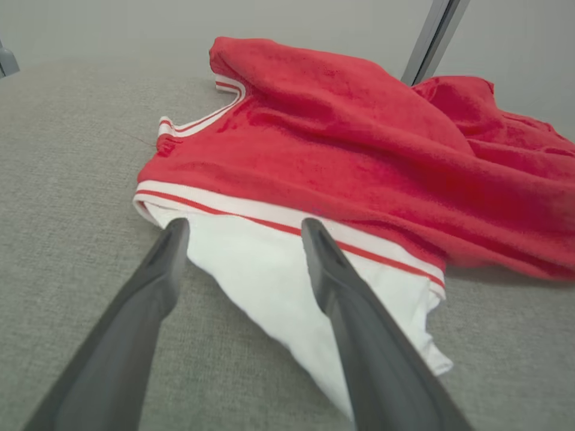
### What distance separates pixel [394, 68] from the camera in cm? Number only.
66.7

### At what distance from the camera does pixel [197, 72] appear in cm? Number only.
35.6

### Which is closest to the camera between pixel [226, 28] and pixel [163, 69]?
pixel [163, 69]

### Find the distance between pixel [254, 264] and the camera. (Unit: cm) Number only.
14.9

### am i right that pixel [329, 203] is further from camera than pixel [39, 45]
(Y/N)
N

